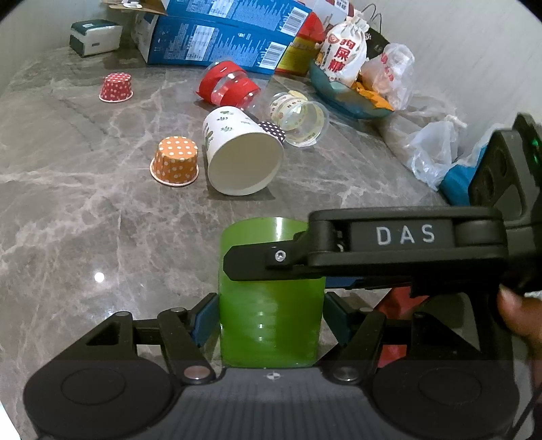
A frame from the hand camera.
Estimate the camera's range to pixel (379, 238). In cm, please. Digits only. 7.3
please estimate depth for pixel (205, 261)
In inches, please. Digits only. 7.5
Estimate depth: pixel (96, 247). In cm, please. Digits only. 15.6
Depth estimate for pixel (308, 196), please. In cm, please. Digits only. 29.0
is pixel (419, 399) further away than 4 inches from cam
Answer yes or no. No
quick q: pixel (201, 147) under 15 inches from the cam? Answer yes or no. Yes
